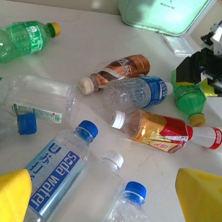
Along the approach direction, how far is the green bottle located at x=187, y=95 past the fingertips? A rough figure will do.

About 12 inches.

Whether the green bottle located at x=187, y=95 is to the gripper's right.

Yes.

